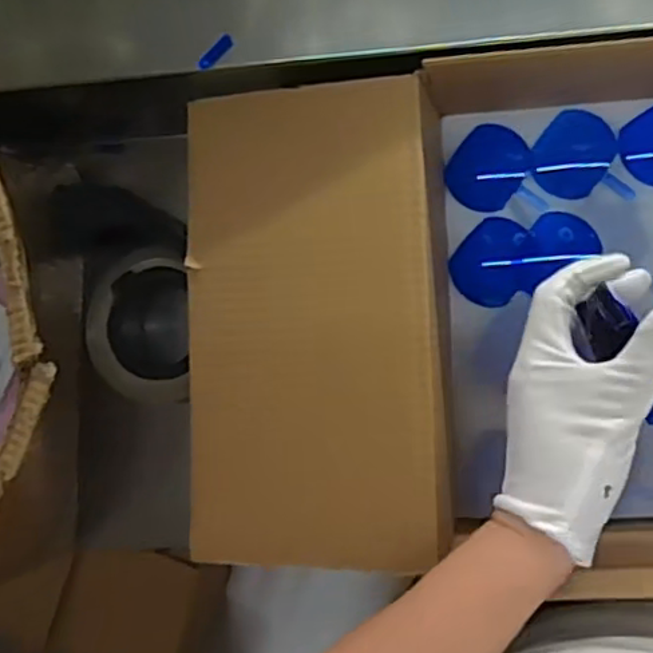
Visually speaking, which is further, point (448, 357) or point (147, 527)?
point (147, 527)

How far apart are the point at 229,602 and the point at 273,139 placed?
2.509 feet

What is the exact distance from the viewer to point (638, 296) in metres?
0.41

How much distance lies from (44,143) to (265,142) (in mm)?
259

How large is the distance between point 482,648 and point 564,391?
122 millimetres

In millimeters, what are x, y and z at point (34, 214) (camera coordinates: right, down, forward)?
(-195, -78, 543)

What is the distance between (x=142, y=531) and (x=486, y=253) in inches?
13.13

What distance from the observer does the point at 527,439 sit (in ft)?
1.22

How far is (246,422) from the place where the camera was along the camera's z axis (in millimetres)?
472

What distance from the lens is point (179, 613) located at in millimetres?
981

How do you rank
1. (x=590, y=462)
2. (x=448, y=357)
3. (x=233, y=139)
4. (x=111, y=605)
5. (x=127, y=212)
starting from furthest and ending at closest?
(x=111, y=605) → (x=127, y=212) → (x=448, y=357) → (x=233, y=139) → (x=590, y=462)

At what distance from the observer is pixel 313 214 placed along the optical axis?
47.2 centimetres

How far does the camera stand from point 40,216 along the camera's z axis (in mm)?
549

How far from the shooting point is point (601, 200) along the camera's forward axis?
494mm

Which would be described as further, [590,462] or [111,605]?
[111,605]

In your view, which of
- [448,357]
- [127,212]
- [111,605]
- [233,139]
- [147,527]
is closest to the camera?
[233,139]

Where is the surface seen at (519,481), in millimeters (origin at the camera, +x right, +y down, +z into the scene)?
(92, 71, 371)

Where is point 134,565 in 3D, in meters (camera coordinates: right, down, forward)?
(-0.214, 0.266, 0.967)

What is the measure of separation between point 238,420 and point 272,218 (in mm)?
120

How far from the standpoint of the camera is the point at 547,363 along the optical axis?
0.37 meters

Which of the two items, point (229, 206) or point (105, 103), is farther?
point (105, 103)

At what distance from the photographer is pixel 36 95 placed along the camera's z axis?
618 millimetres

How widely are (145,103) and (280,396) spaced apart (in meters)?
0.34
